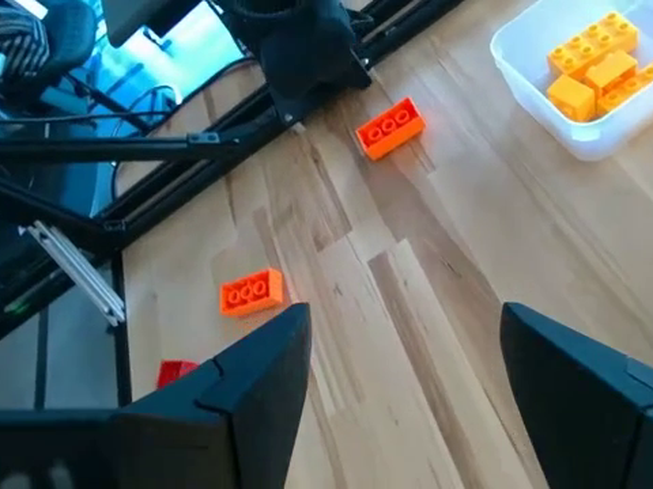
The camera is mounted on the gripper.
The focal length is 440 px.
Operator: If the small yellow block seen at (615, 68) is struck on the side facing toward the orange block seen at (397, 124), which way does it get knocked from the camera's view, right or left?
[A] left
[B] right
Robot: B
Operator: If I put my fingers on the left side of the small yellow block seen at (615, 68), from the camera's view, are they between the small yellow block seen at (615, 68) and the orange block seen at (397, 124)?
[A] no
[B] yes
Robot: B
